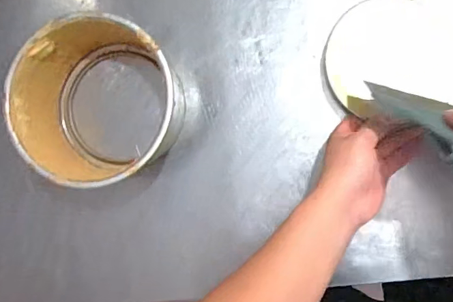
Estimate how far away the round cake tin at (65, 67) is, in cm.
43.2
